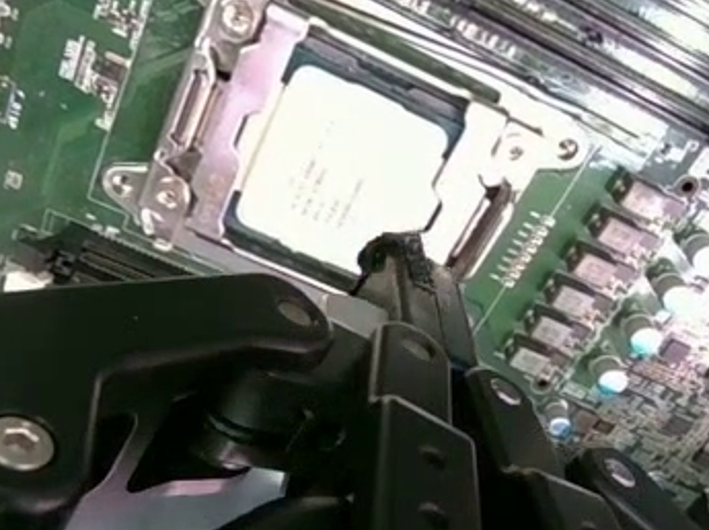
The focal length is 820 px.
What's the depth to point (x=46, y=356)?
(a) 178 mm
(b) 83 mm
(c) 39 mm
(b)
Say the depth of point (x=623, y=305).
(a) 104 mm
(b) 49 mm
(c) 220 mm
(c)
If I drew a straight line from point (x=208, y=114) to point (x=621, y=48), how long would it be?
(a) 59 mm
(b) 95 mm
(b)
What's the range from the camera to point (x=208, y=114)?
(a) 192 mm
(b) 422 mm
(a)
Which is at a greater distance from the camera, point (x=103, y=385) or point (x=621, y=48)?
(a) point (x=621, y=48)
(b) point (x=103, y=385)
(a)
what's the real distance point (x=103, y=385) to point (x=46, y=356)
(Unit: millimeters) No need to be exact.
7 mm
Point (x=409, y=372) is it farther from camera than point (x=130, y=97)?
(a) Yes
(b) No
(b)
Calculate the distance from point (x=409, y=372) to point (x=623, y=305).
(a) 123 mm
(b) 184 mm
(a)
